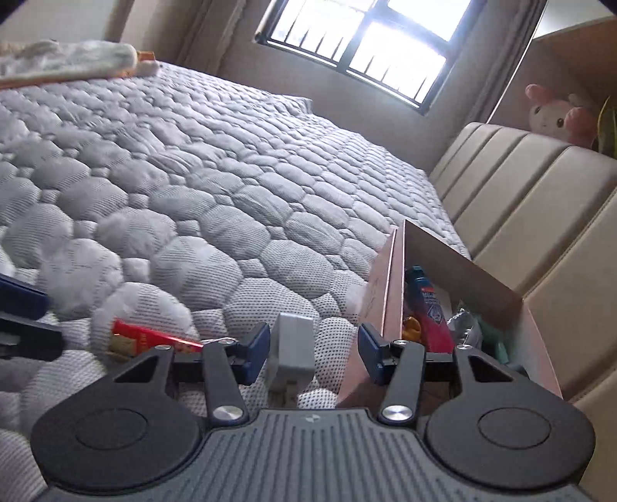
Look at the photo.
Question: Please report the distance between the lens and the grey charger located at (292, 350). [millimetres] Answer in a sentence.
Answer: The grey charger located at (292, 350) appears at a camera distance of 161 mm.

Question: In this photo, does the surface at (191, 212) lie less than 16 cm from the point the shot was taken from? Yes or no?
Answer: no

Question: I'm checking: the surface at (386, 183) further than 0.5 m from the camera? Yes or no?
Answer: yes

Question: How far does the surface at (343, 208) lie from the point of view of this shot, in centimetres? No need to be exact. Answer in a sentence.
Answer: Relative to the camera, the surface at (343, 208) sits at a depth of 44 cm.

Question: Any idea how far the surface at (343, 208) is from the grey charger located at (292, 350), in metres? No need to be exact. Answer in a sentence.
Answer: The surface at (343, 208) and the grey charger located at (292, 350) sit about 0.31 m from each other.

